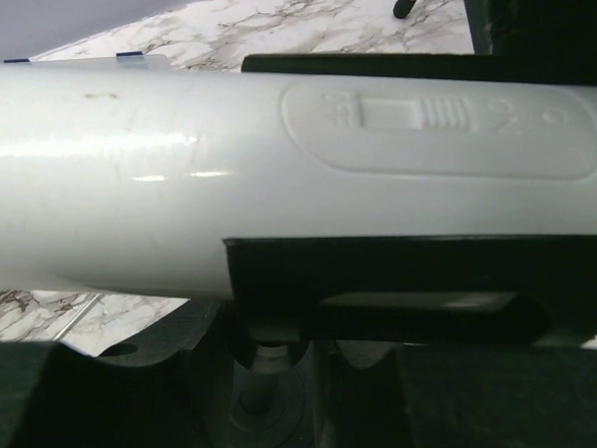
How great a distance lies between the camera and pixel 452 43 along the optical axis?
0.432m

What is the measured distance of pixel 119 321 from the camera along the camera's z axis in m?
0.263

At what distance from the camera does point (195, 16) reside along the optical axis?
506 millimetres

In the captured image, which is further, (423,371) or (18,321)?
(18,321)

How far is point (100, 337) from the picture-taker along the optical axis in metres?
0.257

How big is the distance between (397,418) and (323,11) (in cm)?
53.7

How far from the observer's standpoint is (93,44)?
1.583ft

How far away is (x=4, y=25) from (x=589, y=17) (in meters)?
0.582

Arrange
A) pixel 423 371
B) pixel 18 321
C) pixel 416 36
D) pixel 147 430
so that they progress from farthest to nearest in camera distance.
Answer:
pixel 416 36, pixel 18 321, pixel 147 430, pixel 423 371

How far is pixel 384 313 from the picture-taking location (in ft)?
0.210

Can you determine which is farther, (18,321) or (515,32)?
(18,321)

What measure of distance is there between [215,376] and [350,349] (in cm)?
3.1

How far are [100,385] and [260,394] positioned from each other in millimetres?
188

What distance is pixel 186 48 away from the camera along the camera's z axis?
462 millimetres

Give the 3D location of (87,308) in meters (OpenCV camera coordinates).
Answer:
(-0.145, 0.058, 0.270)

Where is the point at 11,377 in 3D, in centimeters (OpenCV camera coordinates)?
(-2.3, 1.2, 3.2)

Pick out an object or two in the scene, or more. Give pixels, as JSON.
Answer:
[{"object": "clip", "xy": [391, 280]}, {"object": "white microphone", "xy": [168, 170]}]

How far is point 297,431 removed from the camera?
205 mm
